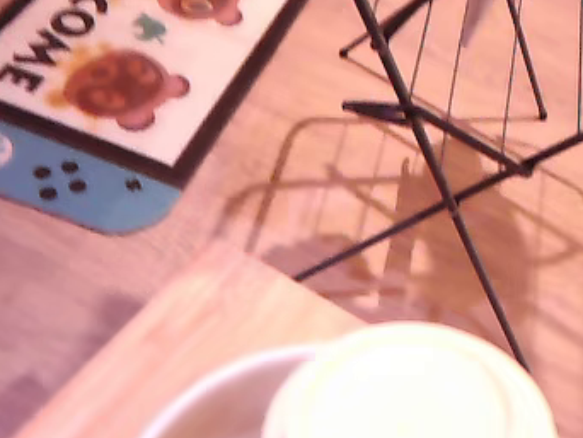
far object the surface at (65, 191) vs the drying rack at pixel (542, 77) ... the drying rack at pixel (542, 77)
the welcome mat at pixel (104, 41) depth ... 1.41m
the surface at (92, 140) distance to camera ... 1.27m
